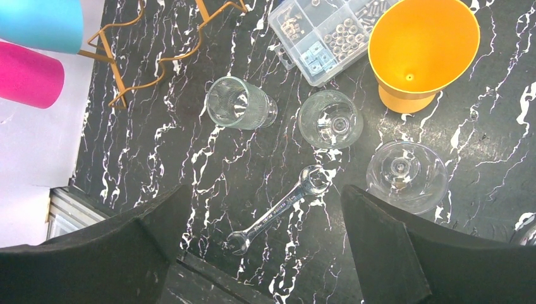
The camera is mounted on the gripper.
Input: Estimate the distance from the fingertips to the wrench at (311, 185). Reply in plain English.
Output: About 294 mm straight-line.
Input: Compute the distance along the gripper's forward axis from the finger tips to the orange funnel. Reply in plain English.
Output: 175 mm forward.
